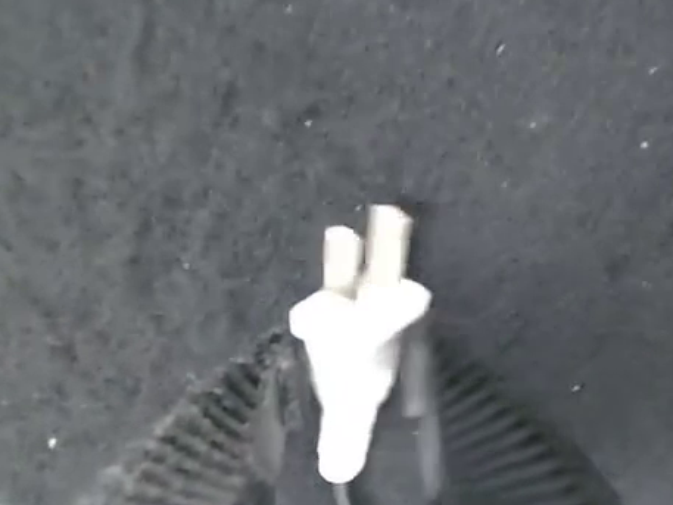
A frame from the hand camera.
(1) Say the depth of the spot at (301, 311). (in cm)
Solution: 11.6 centimetres from the camera.
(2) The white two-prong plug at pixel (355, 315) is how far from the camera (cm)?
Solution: Roughly 11.4 centimetres from the viewpoint.
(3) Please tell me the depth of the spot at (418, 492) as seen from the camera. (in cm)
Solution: It's roughly 13.4 centimetres from the lens.
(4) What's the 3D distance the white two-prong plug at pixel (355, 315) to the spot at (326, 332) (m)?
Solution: They're about 0.006 metres apart.
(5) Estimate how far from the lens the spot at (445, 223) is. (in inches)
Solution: The depth is 4.6 inches.
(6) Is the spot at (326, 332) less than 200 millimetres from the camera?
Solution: yes
